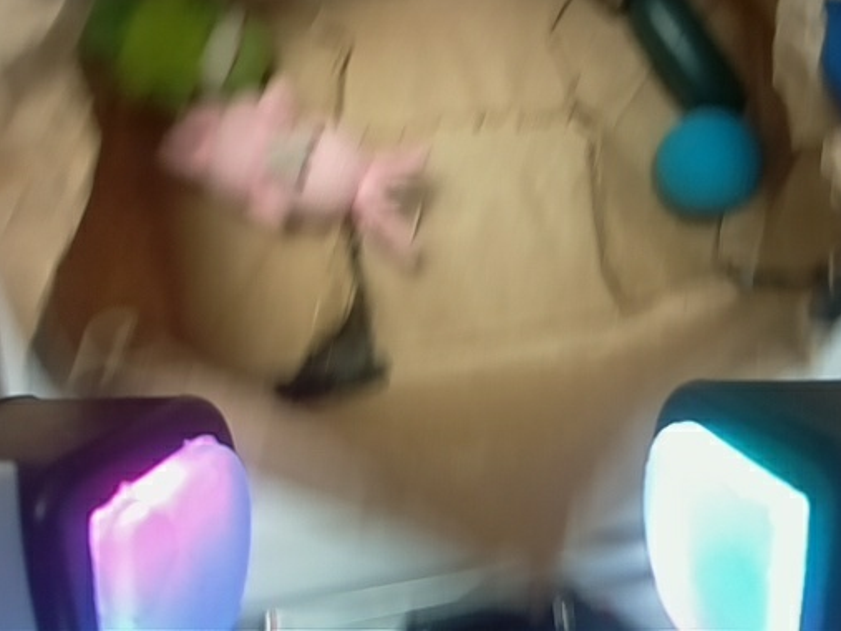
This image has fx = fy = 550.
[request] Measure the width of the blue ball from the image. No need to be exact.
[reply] 39 mm
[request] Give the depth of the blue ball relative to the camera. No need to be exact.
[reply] 211 mm
